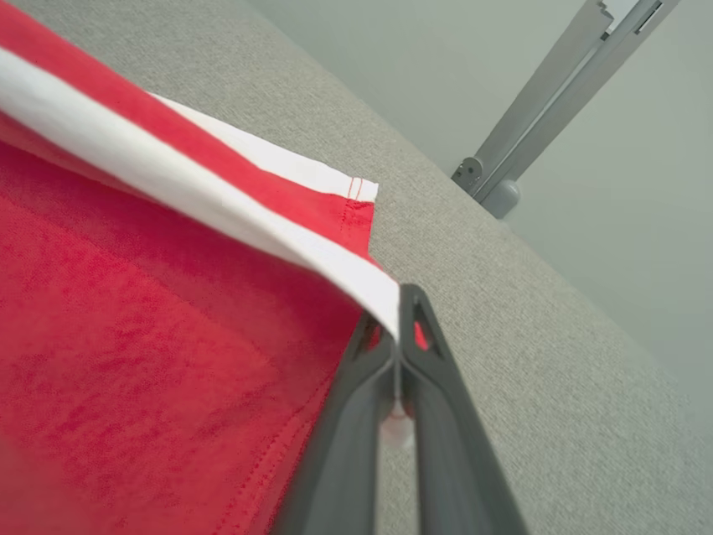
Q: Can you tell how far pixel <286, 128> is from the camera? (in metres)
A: 0.256
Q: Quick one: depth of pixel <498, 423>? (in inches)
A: 7.9
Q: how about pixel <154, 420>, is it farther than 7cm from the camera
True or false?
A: true
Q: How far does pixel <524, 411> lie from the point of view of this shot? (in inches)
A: 8.3
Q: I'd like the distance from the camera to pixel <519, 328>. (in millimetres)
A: 240
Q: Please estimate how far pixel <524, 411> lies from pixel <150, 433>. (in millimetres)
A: 174
